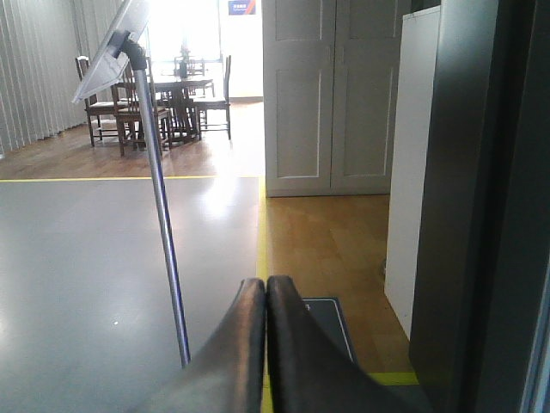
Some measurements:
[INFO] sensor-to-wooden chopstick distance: Can't see any wooden chopstick
